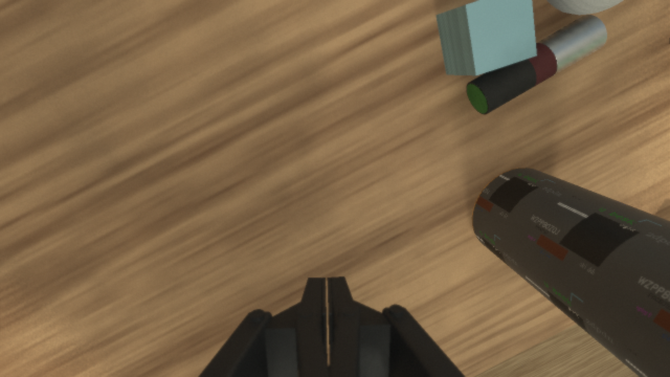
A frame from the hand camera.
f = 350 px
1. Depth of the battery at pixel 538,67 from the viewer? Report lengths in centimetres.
about 17 centimetres
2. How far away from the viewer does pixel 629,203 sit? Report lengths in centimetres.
about 22 centimetres
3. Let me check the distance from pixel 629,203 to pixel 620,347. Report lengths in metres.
about 0.15 metres
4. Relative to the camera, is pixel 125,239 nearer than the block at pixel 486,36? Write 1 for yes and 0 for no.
0
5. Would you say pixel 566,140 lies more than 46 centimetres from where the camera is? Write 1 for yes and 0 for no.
0
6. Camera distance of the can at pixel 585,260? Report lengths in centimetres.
about 13 centimetres
